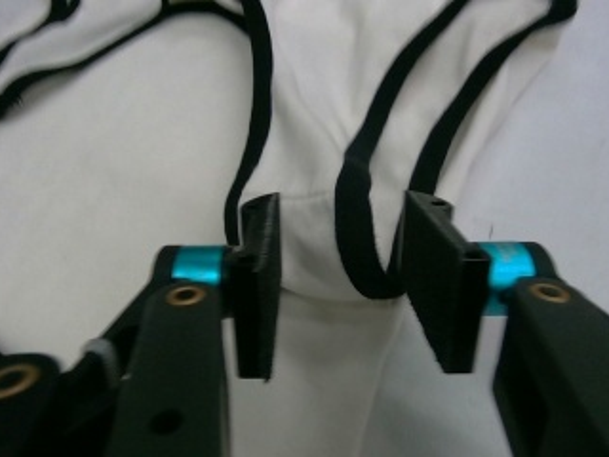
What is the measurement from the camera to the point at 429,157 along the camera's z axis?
146 millimetres

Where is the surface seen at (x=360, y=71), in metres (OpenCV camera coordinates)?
(0.024, -0.067, 0.177)

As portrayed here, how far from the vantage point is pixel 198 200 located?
16.6cm

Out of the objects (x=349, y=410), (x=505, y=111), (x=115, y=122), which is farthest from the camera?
(x=115, y=122)

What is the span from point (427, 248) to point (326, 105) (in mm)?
94

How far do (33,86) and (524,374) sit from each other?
0.28 m

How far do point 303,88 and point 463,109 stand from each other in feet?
0.21

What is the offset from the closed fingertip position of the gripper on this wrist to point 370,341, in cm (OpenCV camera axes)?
(1.1, 2.5, 0.9)

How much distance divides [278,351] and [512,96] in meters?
0.14

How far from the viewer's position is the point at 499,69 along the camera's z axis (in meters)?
0.17

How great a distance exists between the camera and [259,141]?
169 millimetres

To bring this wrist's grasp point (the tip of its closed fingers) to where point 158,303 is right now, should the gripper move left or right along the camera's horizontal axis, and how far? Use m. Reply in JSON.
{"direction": "left", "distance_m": 0.032}

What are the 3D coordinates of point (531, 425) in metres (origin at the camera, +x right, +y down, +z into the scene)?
(0.035, 0.030, 0.063)

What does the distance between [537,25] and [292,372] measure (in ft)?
0.58

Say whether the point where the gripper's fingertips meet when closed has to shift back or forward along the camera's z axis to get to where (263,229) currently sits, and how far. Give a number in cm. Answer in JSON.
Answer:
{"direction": "back", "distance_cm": 2.2}

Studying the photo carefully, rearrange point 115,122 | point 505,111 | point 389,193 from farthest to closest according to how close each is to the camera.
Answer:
1. point 115,122
2. point 505,111
3. point 389,193

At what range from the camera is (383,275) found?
11.9 centimetres

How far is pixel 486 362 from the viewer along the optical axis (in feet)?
0.36

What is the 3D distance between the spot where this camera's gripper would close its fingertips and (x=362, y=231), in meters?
0.02

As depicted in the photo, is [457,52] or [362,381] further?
[457,52]

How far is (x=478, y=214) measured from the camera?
140 mm

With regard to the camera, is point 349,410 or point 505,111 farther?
point 505,111

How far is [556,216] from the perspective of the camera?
0.14 m

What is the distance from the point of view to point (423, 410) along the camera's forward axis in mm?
109

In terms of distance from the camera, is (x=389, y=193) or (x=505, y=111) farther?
(x=505, y=111)

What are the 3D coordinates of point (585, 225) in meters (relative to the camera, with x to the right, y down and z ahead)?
(0.089, -0.001, 0.131)

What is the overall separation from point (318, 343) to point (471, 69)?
0.416ft
